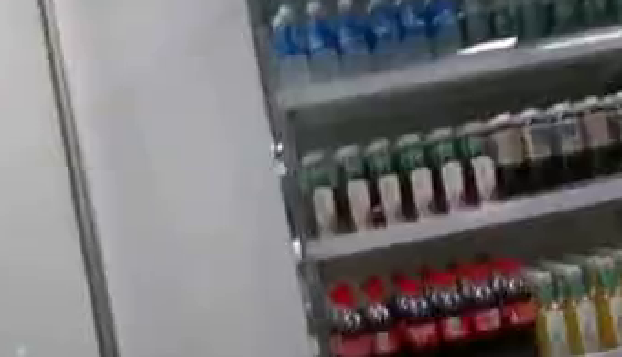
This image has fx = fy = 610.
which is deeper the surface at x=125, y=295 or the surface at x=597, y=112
The surface at x=125, y=295 lies farther out.

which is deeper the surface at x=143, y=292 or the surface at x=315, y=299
The surface at x=143, y=292 lies farther out.

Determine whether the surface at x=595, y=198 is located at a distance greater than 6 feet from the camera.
No

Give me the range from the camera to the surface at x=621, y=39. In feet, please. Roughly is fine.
The camera is 5 feet from the surface at x=621, y=39.

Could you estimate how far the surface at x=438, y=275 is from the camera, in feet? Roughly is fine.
I'd say 4 feet.

